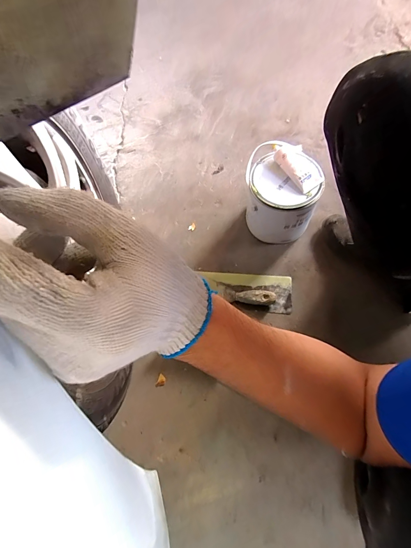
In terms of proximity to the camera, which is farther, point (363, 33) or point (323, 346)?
point (363, 33)

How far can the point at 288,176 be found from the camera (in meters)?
0.635

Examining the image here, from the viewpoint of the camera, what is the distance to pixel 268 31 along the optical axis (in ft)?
3.430

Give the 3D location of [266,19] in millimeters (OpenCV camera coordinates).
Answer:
(214, -889, 1022)

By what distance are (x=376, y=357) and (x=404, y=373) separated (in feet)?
1.513

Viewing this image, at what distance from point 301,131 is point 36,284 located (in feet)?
3.178

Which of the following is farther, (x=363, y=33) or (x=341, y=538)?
(x=363, y=33)

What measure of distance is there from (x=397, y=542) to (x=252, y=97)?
3.573 ft

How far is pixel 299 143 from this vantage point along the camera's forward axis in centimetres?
87.5

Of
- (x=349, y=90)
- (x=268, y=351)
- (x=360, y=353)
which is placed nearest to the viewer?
(x=268, y=351)

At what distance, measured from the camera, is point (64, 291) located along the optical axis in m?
0.112

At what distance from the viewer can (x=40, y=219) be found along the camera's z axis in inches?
5.13

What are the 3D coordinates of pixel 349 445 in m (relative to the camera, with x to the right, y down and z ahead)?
(0.122, 0.145, 0.247)

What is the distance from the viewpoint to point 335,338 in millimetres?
630

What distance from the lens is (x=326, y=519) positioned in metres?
0.534

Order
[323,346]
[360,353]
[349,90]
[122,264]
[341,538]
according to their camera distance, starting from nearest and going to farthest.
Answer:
[122,264]
[323,346]
[349,90]
[341,538]
[360,353]

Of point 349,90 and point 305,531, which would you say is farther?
point 305,531

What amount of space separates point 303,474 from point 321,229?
0.527 metres

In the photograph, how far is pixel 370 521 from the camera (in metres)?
0.227

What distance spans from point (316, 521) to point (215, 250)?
578 millimetres

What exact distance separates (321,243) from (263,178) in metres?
0.219

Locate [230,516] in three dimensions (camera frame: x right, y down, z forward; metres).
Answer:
(0.046, 0.445, 0.536)

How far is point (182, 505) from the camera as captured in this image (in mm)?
546
